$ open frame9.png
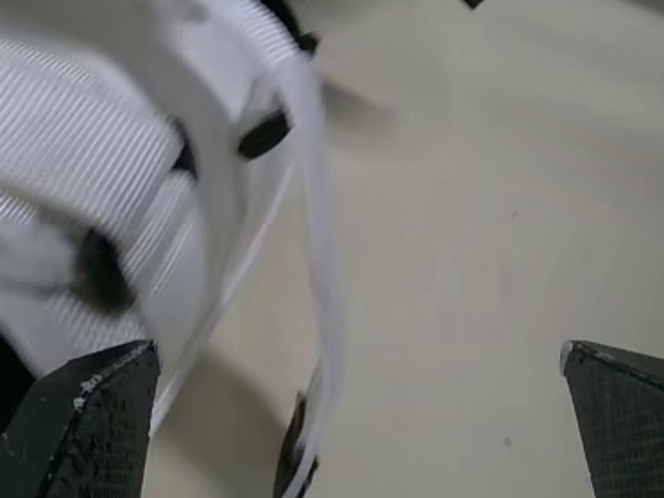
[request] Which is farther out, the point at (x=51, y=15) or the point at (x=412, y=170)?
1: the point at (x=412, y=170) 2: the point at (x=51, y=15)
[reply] 1
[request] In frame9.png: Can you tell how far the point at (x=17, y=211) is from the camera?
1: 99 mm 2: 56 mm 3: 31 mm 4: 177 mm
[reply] 1
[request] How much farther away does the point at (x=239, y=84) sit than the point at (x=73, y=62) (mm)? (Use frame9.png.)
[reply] 20 mm.
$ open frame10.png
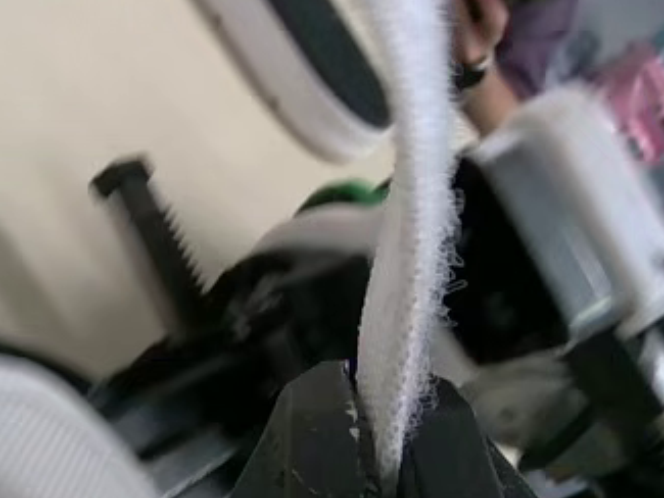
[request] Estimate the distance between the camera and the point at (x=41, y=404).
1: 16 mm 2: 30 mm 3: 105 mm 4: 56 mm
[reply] 3
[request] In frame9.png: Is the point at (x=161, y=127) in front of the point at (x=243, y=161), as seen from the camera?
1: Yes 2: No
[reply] 1
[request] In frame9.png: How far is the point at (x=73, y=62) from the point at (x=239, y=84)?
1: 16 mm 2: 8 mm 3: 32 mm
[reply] 3
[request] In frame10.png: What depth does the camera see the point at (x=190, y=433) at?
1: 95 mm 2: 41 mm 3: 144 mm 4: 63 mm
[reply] 3
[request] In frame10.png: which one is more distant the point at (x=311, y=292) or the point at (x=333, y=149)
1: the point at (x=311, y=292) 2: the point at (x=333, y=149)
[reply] 2
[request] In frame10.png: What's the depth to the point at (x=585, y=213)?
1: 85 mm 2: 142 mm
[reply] 2
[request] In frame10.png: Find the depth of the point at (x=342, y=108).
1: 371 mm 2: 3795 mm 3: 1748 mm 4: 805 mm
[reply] 1
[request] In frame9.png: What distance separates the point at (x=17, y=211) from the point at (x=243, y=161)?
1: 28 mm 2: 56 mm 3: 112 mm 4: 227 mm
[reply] 2
